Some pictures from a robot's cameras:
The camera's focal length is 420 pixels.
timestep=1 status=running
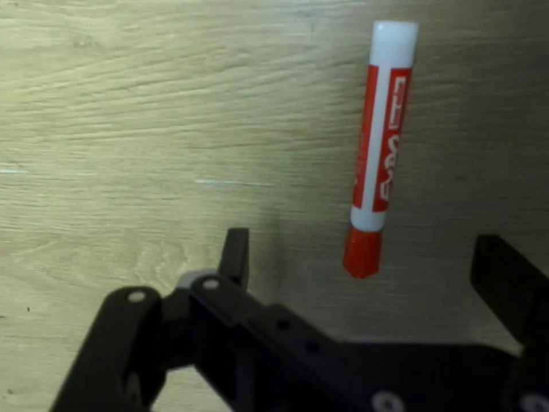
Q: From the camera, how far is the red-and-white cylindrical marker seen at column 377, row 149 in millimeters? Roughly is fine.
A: 191 millimetres
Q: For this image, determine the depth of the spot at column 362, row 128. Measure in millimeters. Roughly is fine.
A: 195 millimetres
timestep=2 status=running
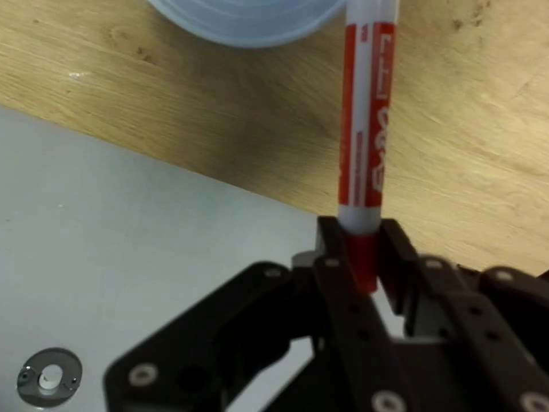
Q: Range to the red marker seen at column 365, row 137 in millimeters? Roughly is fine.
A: 147 millimetres
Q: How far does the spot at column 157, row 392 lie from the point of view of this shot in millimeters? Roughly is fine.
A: 79 millimetres
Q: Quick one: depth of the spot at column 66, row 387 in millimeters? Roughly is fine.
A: 525 millimetres
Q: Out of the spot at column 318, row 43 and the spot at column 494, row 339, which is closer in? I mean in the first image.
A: the spot at column 318, row 43
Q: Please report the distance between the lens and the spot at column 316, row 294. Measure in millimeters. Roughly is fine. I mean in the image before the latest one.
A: 236 millimetres
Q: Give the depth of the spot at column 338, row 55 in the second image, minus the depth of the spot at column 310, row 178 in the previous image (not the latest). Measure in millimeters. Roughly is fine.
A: 96 millimetres
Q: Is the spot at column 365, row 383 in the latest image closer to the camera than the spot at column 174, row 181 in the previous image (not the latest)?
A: yes
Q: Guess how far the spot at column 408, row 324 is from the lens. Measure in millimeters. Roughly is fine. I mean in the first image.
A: 232 millimetres
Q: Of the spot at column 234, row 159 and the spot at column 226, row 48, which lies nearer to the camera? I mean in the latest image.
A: the spot at column 226, row 48
